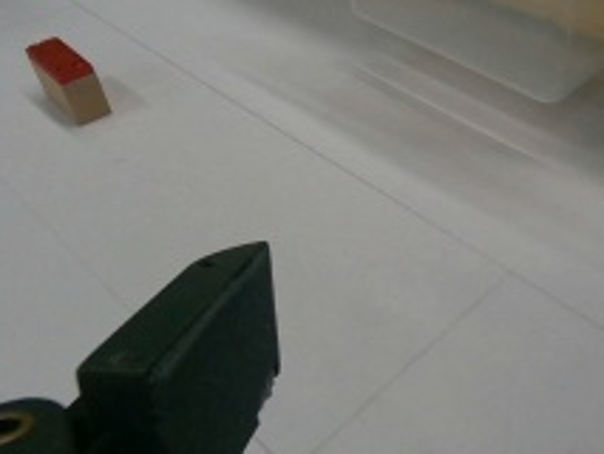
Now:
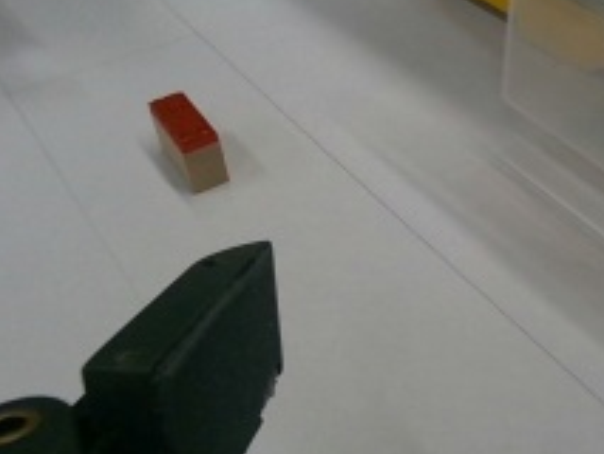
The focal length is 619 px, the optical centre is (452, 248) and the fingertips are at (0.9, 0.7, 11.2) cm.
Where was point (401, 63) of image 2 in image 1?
[271, 9]
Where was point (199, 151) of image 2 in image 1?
[75, 82]
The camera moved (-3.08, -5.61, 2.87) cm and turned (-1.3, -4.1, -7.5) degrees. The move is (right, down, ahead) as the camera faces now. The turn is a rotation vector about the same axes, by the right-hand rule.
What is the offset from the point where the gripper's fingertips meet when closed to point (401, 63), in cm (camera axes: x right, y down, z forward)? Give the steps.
Same point in image 1: (271, 9)
Lens distortion: small
With the camera's turn undone = (271, 9) rotated by (1.3, 4.1, 7.5) degrees = (350, -22)
Parallax in y = -22 - 63 = -85 px
Pixels from centre = -22 - 248 = -270 px
Depth = (focal length · move down - pixels from centre · move ahead) / parallax = (619 · (-5.61) - (-270) · 2.87) / (-85) = (-3472.59 - (-774.9)) / (-85) = -2697.69 / (-85) = 31.7 cm
Right of the camera = (x - centre x) · depth / focal length = (401 - 452) · 31.7 / 619 = -2.6 cm
Down from the camera = (y - centre y) · depth / focal length = (63 - 248) · 31.7 / 619 = -9.5 cm
From the fingertips = (right, down, depth) - fingertips = (-2.6, -9.5, 31.7) - (0.9, 0.7, 11.2) = (-3.5, -10.2, 20.5) cm
Between the fingers? no
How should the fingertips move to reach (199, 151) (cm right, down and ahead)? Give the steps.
Same point in image 1: (75, 82)
Lens distortion: small
With the camera's turn undone = (75, 82) rotated by (1.3, 4.1, 7.5) degrees = (155, 30)
Parallax in y = 30 - 151 = -121 px
Pixels from centre = 30 - 248 = -218 px
Depth = (focal length · move down - pixels from centre · move ahead) / parallax = (619 · (-5.61) - (-218) · 2.87) / (-121) = (-3472.59 - (-625.66)) / (-121) = -2846.93 / (-121) = 23.5 cm
Right of the camera = (x - centre x) · depth / focal length = (199 - 452) · 23.5 / 619 = -9.6 cm
Down from the camera = (y - centre y) · depth / focal length = (151 - 248) · 23.5 / 619 = -3.7 cm
From the fingertips = (right, down, depth) - fingertips = (-9.6, -3.7, 23.5) - (0.9, 0.7, 11.2) = (-10.5, -4.4, 12.3) cm
Between the fingers? no
